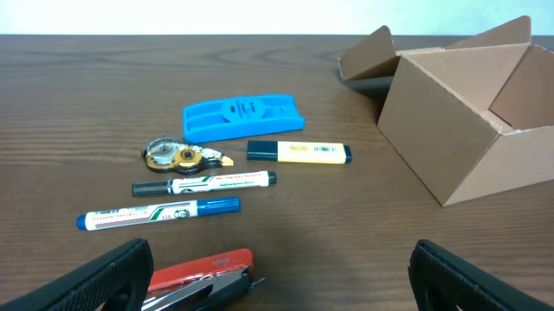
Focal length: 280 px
For the longest reach from an image edge to the gold-geared tape dispenser, should the arm enter from the right or left edge?
right
Which side should I shove the gold-geared tape dispenser from, right or left, so it slides out of the frame across the closer side edge?
right
Would the red stapler survive a crop that discards everything to the left of the gripper?
no
When the gripper slides sideways to push the red stapler, which side of the gripper leads, left or right, from the camera's view?
left
